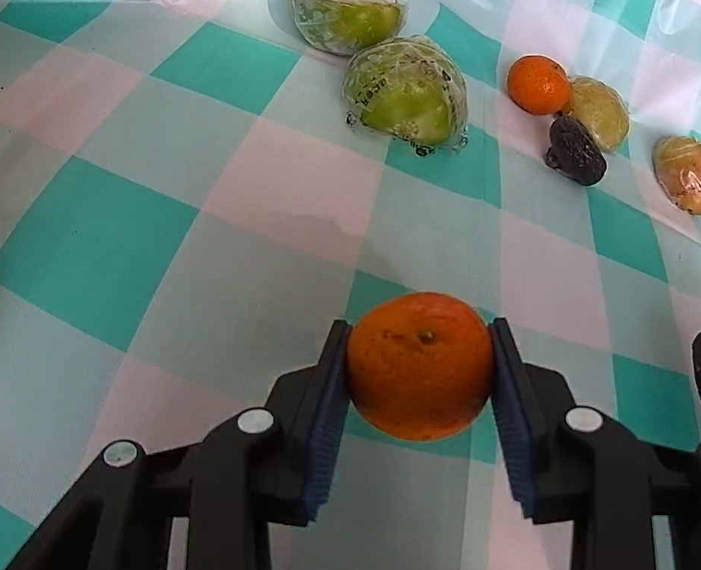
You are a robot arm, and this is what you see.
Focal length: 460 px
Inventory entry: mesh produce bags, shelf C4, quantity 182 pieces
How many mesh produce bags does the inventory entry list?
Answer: The entry lists 182 pieces.
Tell me the distance from the viewpoint to point (499, 269).
Answer: The camera is 0.178 meters from point (499, 269).
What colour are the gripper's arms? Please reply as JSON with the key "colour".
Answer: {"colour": "black"}
From the camera, how far is the wrapped yellow-green fruit at pixel (601, 109)?
Answer: Approximately 0.252 meters.
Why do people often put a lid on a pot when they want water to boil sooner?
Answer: A lid traps heat and steam, so the water heats up faster.
Is point (213, 453) more remote from the camera than the wrapped yellowish fruit at pixel (687, 174)? Answer yes or no.
Answer: no
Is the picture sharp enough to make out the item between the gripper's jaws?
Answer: Yes, the item between the jaws is clear enough to make out easily.
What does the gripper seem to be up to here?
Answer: It seems to be picking up or placing a round orange fruit on a table with a checked cloth.
